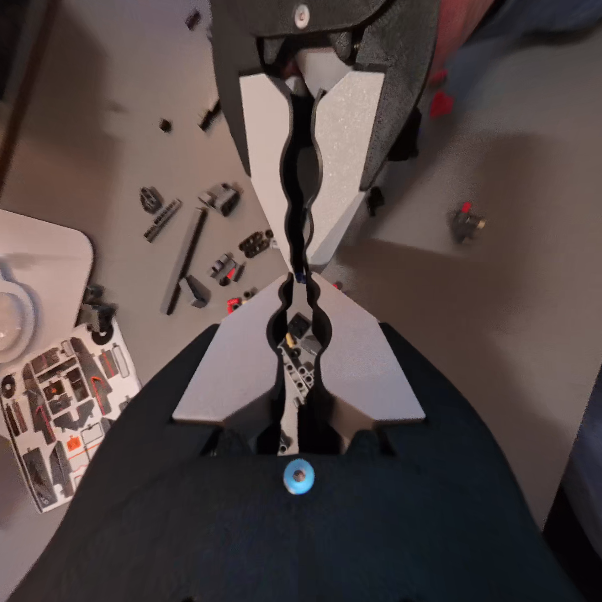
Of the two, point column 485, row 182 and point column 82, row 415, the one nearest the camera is point column 485, row 182.
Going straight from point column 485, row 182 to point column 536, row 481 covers 8.6 inches.
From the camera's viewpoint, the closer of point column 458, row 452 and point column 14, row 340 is point column 458, row 452.
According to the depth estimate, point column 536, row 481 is 7.0 inches from the camera.
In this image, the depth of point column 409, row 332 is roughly 7.8 inches.
